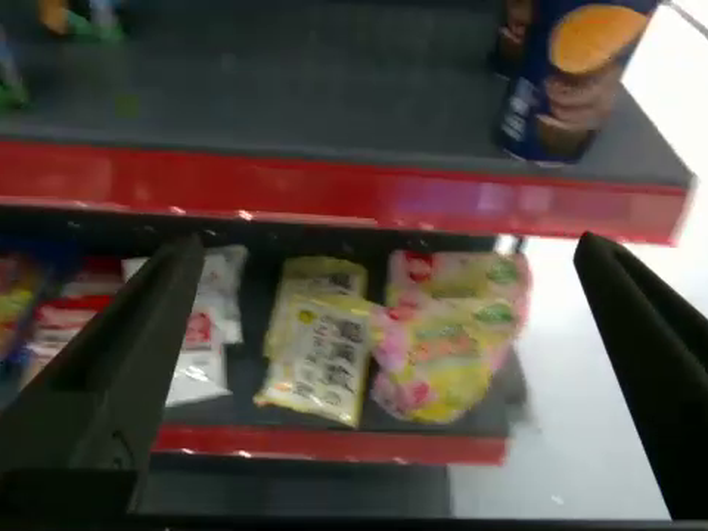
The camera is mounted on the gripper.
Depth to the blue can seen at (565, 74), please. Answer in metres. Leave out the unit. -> 0.29
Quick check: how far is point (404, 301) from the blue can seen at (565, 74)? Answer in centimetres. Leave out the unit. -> 32
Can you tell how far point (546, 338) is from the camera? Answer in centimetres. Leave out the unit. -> 148
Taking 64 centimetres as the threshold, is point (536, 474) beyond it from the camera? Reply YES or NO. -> YES
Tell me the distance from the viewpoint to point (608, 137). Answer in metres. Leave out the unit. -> 0.36
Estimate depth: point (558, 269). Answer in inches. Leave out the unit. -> 66
